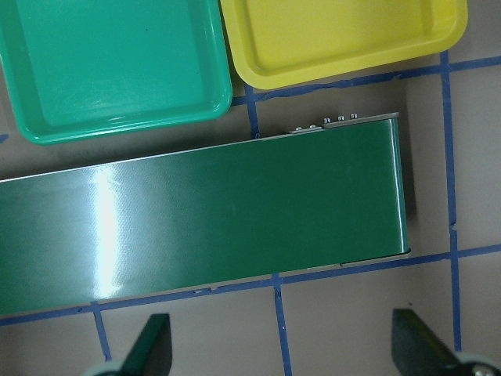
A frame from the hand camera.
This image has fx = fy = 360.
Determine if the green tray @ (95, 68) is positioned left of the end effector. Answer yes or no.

yes

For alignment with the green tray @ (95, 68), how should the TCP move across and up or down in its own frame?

left by 20 cm; up by 17 cm

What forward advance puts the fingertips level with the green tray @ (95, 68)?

29 cm

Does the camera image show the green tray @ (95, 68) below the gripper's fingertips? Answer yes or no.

no

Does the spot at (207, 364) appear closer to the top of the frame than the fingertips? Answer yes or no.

no

